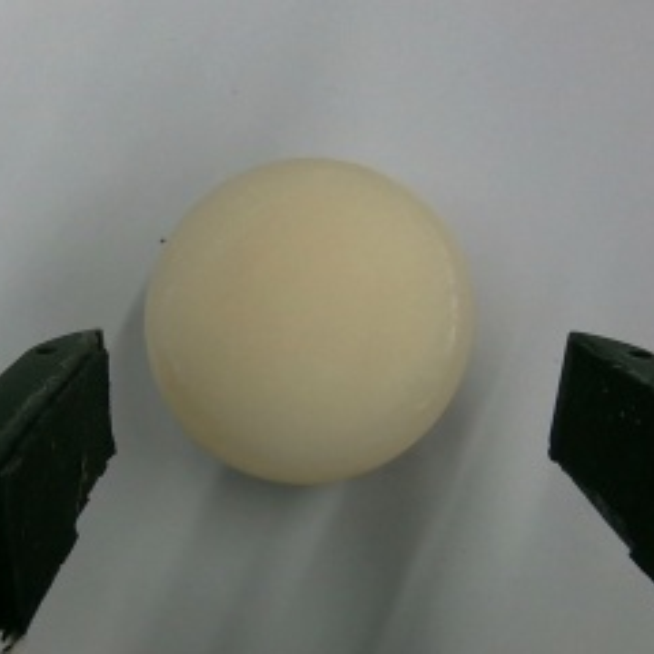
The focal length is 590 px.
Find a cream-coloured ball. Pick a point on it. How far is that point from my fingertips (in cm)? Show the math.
Where the fingertips would meet: pixel (331, 366), depth: about 11.4 cm
Cream-coloured ball: pixel (312, 298), depth: about 11.2 cm
Forward = object depth - fingertip depth = 11.2 - 11.4 = -0.2 cm
Right of the fingertips: about -0.4 cm
Down from the fingertips: about -1.3 cm
Distance = sqrt(forward^2 + right^2 + down^2) = sqrt((-0.2)^2 + (-0.4)^2 + (-1.3)^2) = 1.4 cm
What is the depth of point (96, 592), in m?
0.141
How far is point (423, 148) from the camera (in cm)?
15.6
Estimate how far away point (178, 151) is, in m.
0.159
